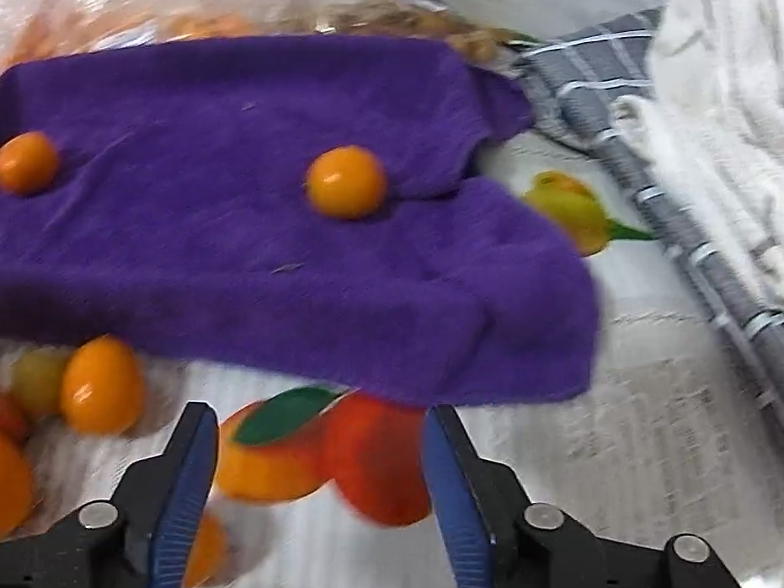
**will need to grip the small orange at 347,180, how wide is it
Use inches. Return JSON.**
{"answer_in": 1.5}

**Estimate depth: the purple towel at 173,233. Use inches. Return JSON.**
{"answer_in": 9.6}

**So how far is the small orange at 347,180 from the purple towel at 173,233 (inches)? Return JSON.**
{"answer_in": 3.4}

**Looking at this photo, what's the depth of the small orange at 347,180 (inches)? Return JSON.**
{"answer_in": 8.9}

